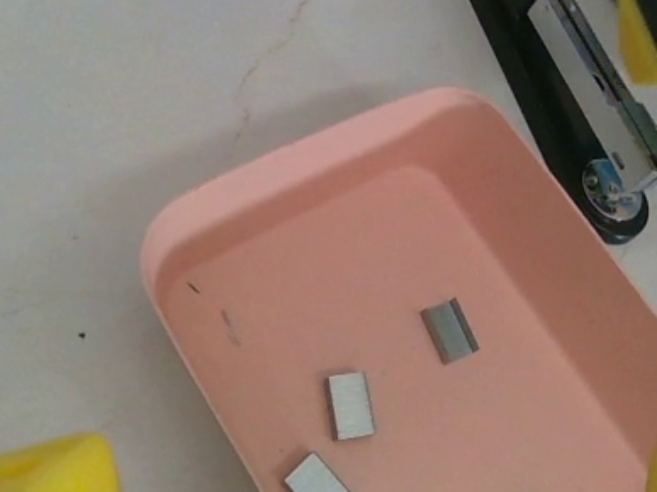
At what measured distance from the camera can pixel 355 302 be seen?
228mm

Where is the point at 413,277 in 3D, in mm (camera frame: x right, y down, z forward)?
(30, 11, 237)

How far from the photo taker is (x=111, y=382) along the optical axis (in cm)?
20.2

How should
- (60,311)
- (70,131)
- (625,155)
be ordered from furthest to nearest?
(625,155), (70,131), (60,311)

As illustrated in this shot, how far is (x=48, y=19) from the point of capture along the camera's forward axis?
24.3 cm

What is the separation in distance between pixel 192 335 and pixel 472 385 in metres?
0.09

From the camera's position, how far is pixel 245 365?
21.2cm

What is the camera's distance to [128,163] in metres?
0.23

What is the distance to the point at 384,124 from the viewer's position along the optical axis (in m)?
0.21

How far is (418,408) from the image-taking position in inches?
8.63

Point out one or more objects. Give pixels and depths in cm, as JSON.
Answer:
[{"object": "stapler", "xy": [542, 85], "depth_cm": 27.8}]

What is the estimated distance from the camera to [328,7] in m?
0.28

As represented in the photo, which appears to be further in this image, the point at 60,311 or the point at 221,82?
the point at 221,82

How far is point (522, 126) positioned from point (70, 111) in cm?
17.7

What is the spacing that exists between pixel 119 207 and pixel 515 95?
0.17 meters

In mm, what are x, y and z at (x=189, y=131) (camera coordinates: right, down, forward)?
(-49, -41, 240)

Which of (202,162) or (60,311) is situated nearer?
(60,311)

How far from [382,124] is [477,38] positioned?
0.11 metres
